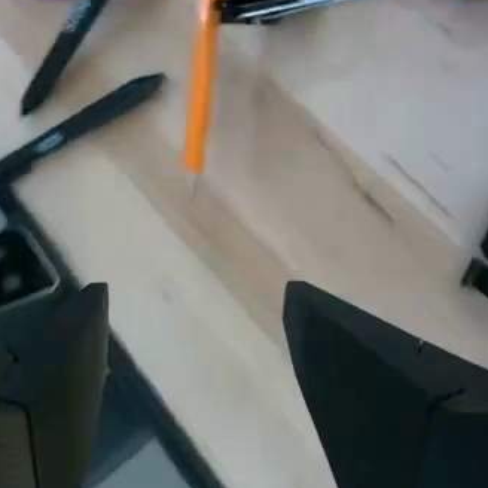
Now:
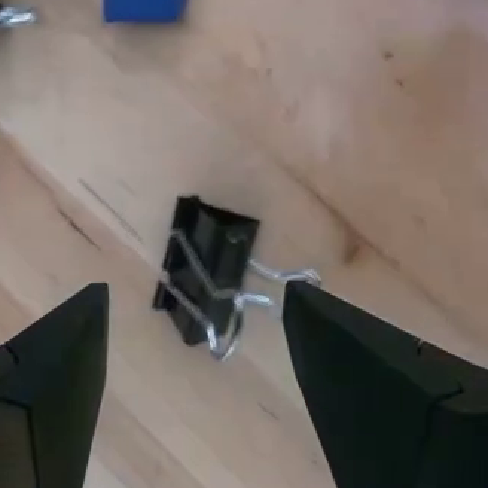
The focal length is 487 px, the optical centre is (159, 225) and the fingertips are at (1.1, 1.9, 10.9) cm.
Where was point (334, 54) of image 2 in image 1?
out of view
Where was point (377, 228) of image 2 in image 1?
out of view
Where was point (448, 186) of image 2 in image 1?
out of view
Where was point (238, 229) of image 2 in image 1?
out of view
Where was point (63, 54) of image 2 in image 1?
[384, 28]
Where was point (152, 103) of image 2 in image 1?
out of view
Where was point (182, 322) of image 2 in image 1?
out of view
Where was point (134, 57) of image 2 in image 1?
[473, 29]
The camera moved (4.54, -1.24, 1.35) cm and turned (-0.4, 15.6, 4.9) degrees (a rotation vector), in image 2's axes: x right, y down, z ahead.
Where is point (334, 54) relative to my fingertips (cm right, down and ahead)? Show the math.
In image 1: out of view, so can't triangulate
Estimated depth ~ 10.3 cm
Right of the camera = (x - centre x) * depth / focal length = (334 - 159) * 10.3 / 487 = 3.7 cm
Down from the camera = (y - centre y) * depth / focal length = (54 - 225) * 10.3 / 487 = -3.6 cm
From the fingertips = (right, down, depth) - fingertips = (3.7, -3.6, 10.3) - (1.1, 1.9, 10.9) = (2.6, -5.5, -0.6) cm
Is that point where the fingertips would close? no
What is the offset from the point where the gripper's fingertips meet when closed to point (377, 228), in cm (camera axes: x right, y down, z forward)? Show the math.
In image 1: out of view, so can't triangulate
Estimated depth ~ 10.7 cm
Right of the camera = (x - centre x) * depth / focal length = (377 - 159) * 10.7 / 487 = 4.8 cm
Down from the camera = (y - centre y) * depth / focal length = (228 - 225) * 10.7 / 487 = 0.1 cm
From the fingertips = (right, down, depth) - fingertips = (4.8, 0.1, 10.7) - (1.1, 1.9, 10.9) = (3.7, -1.8, -0.2) cm
Is that point where the fingertips would close? maybe
